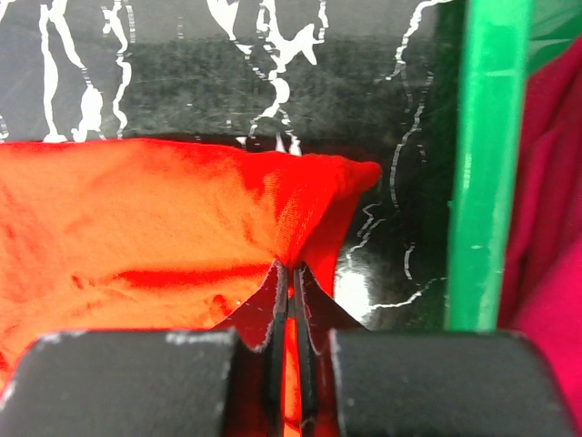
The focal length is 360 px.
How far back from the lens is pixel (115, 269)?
In this image, the depth of pixel (115, 269) is roughly 19.3 centimetres.
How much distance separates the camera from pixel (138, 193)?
The photo places pixel (138, 193) at a depth of 17.5 centimetres.
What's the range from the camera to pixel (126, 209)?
The depth at pixel (126, 209) is 18.0 centimetres.
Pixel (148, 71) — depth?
From where the picture was taken, pixel (148, 71) is about 16.8 centimetres away.
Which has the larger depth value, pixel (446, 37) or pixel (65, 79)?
Of pixel (446, 37) and pixel (65, 79), the one sitting further away is pixel (65, 79).
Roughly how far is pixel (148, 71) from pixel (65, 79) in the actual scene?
Taking depth into account, pixel (148, 71) and pixel (65, 79) are 5.2 centimetres apart.
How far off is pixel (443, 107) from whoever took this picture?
Seen from the camera, pixel (443, 107) lies at a depth of 13.6 centimetres.
